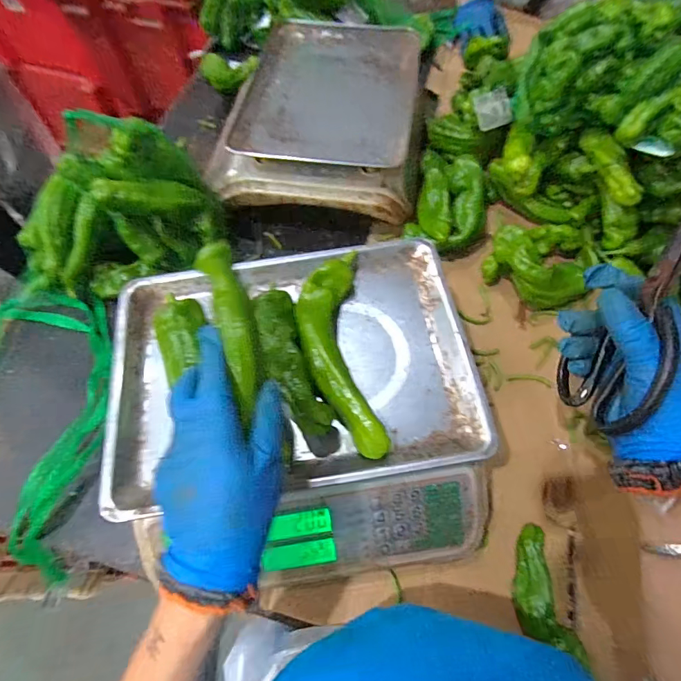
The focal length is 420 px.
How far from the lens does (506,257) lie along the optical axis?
1.738 ft

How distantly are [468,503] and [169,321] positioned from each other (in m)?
0.331

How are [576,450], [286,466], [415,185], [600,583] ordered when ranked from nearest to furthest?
[286,466] < [600,583] < [576,450] < [415,185]

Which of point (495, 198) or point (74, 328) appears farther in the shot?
point (495, 198)

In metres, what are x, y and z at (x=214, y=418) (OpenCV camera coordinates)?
(-0.082, 0.051, 0.272)

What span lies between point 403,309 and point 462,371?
3.57 inches

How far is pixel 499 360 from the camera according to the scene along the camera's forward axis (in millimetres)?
523

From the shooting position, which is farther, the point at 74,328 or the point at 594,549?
the point at 74,328

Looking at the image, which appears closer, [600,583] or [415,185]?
[600,583]

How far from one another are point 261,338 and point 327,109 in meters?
0.397

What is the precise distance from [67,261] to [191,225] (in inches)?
6.43

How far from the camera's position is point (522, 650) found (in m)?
0.268

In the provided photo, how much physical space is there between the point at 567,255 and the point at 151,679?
0.636 meters

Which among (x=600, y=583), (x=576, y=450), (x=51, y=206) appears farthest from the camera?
(x=51, y=206)

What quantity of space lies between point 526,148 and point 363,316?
0.344 metres

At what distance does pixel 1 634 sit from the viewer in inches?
51.10

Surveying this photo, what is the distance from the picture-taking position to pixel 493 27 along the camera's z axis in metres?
0.828

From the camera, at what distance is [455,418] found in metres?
0.379

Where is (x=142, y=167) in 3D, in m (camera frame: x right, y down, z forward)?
(-0.231, -0.202, 0.486)

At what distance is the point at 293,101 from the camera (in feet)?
2.000

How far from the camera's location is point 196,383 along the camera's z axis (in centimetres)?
28.5

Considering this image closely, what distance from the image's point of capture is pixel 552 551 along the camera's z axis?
16.80 inches

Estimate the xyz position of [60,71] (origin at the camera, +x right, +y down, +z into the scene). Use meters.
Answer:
(-0.811, -0.779, 1.210)
